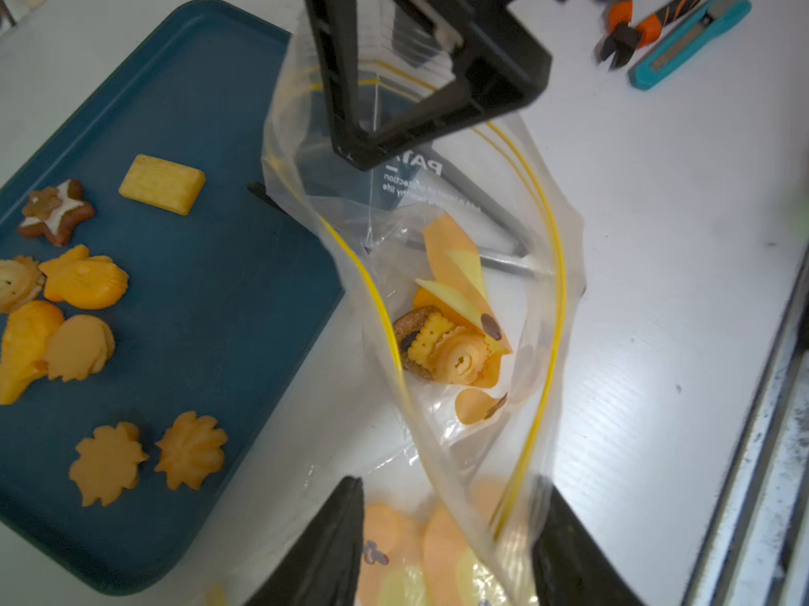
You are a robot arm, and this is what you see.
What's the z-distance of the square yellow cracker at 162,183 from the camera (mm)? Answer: 256 millimetres
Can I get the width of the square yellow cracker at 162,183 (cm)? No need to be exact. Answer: 3 centimetres
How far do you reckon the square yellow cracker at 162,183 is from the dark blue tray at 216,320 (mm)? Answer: 110 millimetres
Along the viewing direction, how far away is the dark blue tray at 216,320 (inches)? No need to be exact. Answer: 9 inches
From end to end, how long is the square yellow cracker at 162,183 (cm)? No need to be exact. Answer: 6 centimetres
